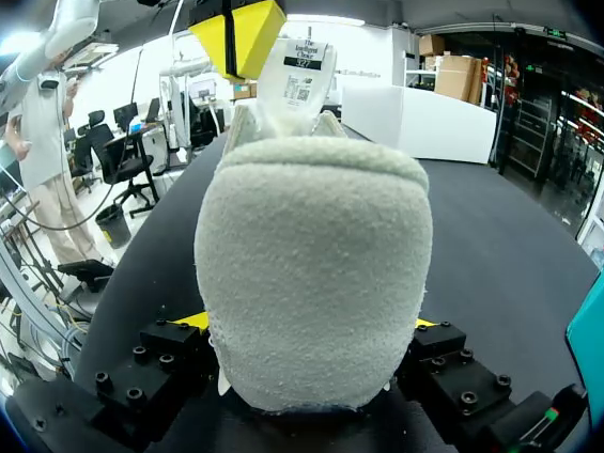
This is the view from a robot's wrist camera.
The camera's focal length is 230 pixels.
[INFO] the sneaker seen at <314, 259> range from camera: 5.0 cm
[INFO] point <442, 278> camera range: 15.6 cm
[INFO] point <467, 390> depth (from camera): 4.0 cm
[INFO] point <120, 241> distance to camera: 132.7 cm
